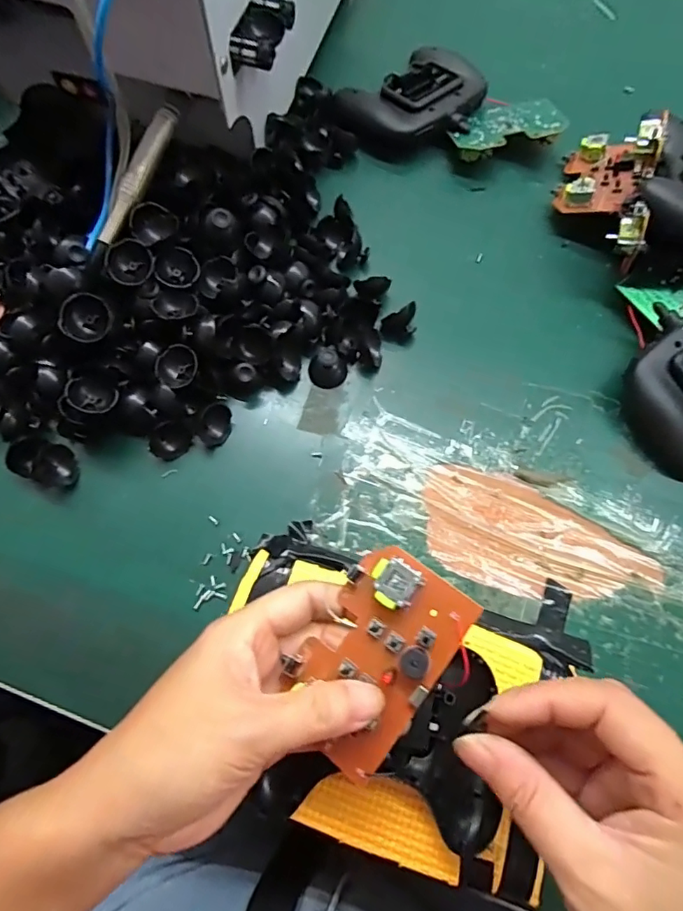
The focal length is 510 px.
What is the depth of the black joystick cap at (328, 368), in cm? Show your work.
Edge pixels: (328, 346), (328, 389)
Real size ≈ 3.0 cm
Size in pixels = 389 - 346 = 43 px
Distance from the camera = focal length · real size / size in pixels = 510 · 3.0 / 43 = 35.6 cm
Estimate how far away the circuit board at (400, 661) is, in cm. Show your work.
Edge pixels: (436, 574), (323, 752)
Real size ≈ 9.2 cm
Size in pixels = √((436 - 323)² + (752 - 574)²) = 211 px
Distance from the camera = focal length · real size / size in pixels = 510 · 9.2 / 211 = 22.2 cm
